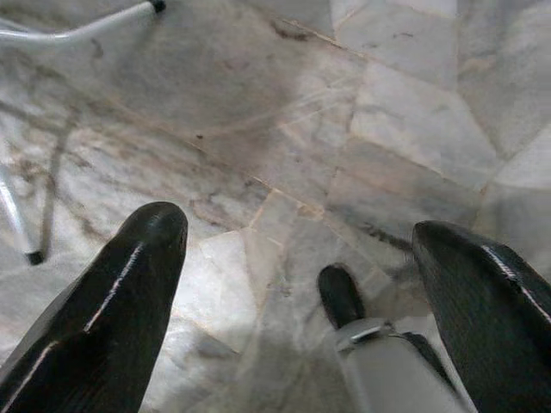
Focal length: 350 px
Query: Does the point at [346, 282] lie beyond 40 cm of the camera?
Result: Yes
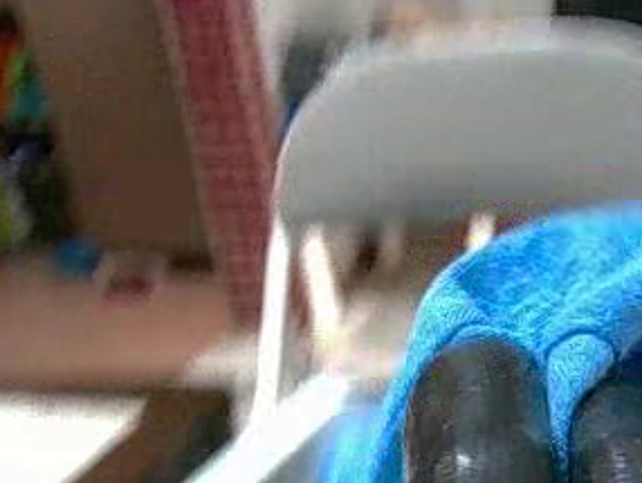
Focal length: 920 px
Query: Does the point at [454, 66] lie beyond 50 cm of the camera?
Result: Yes
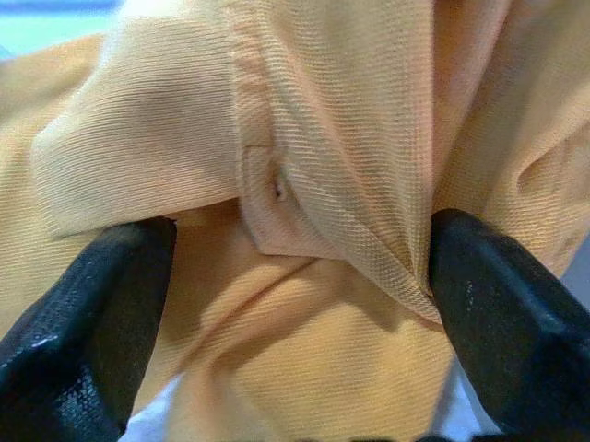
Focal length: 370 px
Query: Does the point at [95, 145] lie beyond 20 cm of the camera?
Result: No
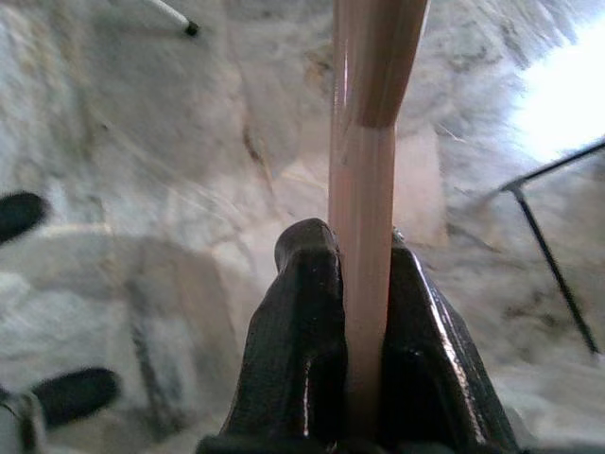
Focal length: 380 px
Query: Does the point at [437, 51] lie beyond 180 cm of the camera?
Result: No
